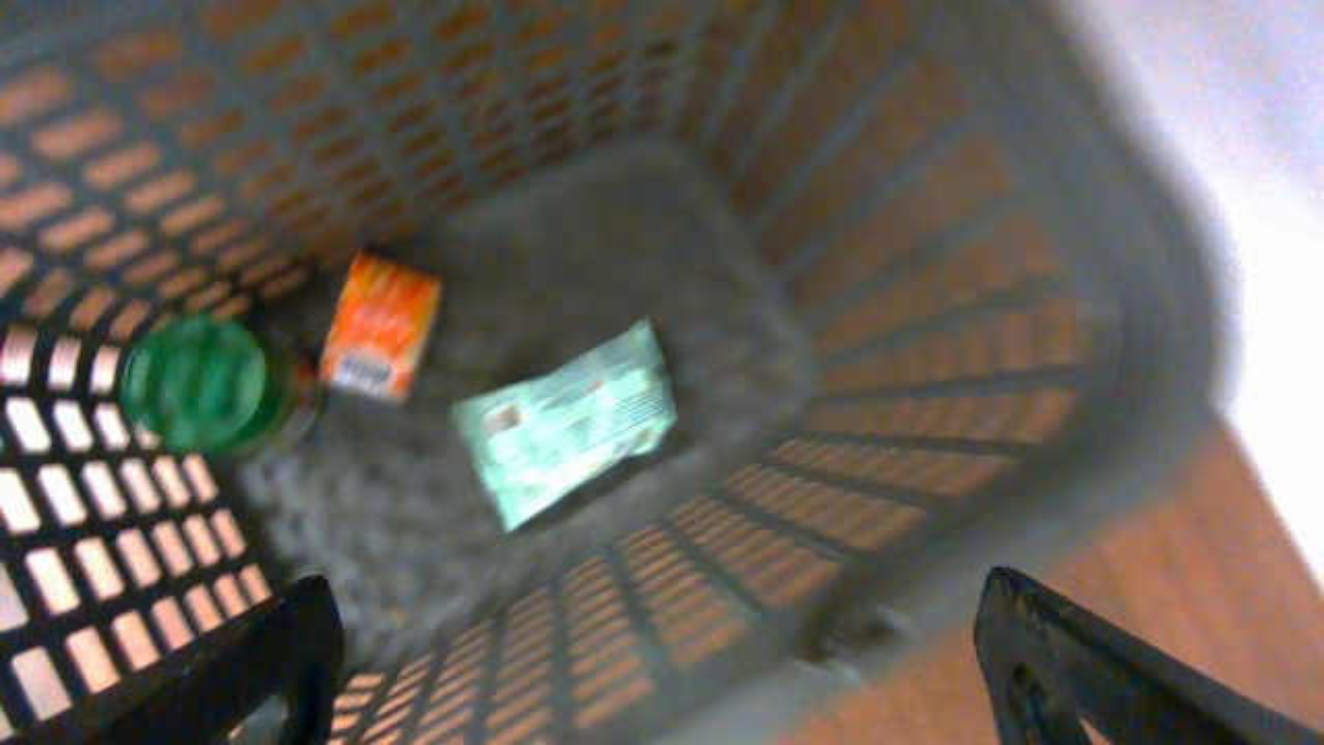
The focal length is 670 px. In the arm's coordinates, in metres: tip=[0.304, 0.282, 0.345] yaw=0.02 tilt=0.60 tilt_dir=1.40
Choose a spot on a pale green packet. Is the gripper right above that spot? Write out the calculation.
Pale green packet: at (553, 427)
Spot straight below the gripper: (594, 497)
Error right in the picture: about -0.025 m
Error up in the picture: about 0.043 m
Picture right, in the arm's axes = (cos(yaw), sin(yaw)) = (cos(0.02), sin(0.02)) = (1.000, 0.020)
Picture up, in the arm's axes = (-sin(yaw), cos(yaw)) = (-0.020, 1.000)
Move = error right * picture right + error up * picture up = -0.025 * (1.000, 0.020) + 0.043 * (-0.020, 1.000) = (-0.026, 0.042) m
New position = tip + move = (0.304, 0.282) + (-0.026, 0.042) = (0.278, 0.324) m
Distance to move = sqrt((-0.026)^2 + 0.042^2) = 0.049 m
Lined up (within 0.02 m)? 0.049 >= 0.02, so no
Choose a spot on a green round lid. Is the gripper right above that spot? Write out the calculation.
Green round lid: at (199, 394)
Spot straight below the gripper: (594, 497)
Error right in the picture: about -0.195 m
Error up in the picture: about 0.053 m
Picture right, in the arm's axes = (cos(yaw), sin(yaw)) = (cos(0.02), sin(0.02)) = (1.000, 0.020)
Picture up, in the arm's axes = (-sin(yaw), cos(yaw)) = (-0.020, 1.000)
Move = error right * picture right + error up * picture up = -0.195 * (1.000, 0.020) + 0.053 * (-0.020, 1.000) = (-0.196, 0.049) m
New position = tip + move = (0.304, 0.282) + (-0.196, 0.049) = (0.108, 0.331) m
Distance to move = sqrt((-0.196)^2 + 0.049^2) = 0.202 m
Lined up (within 0.02 m)? 0.202 >= 0.02, so no
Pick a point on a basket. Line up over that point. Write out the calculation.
Basket: at (857, 154)
Spot straight below the gripper: (594, 497)
Error right in the picture: about 0.113 m
Error up in the picture: about 0.164 m
Picture right, in the arm's axes = (cos(yaw), sin(yaw)) = (cos(0.02), sin(0.02)) = (1.000, 0.020)
Picture up, in the arm's axes = (-sin(yaw), cos(yaw)) = (-0.020, 1.000)
Move = error right * picture right + error up * picture up = 0.113 * (1.000, 0.020) + 0.164 * (-0.020, 1.000) = (0.110, 0.166) m
New position = tip + move = (0.304, 0.282) + (0.110, 0.166) = (0.414, 0.448) m
Distance to move = sqrt(0.110^2 + 0.166^2) = 0.199 m
Lined up before moving (within 0.02 m)? 0.199 >= 0.02, so no
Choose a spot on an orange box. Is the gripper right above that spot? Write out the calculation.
Orange box: at (394, 292)
Spot straight below the gripper: (594, 497)
Error right in the picture: about -0.121 m
Error up in the picture: about 0.120 m
Picture right, in the arm's axes = (cos(yaw), sin(yaw)) = (cos(0.02), sin(0.02)) = (1.000, 0.020)
Picture up, in the arm's axes = (-sin(yaw), cos(yaw)) = (-0.020, 1.000)
Move = error right * picture right + error up * picture up = -0.121 * (1.000, 0.020) + 0.120 * (-0.020, 1.000) = (-0.123, 0.118) m
New position = tip + move = (0.304, 0.282) + (-0.123, 0.118) = (0.181, 0.400) m
Distance to move = sqrt((-0.123)^2 + 0.118^2) = 0.170 m
Lined up (within 0.02 m)? 0.170 >= 0.02, so no
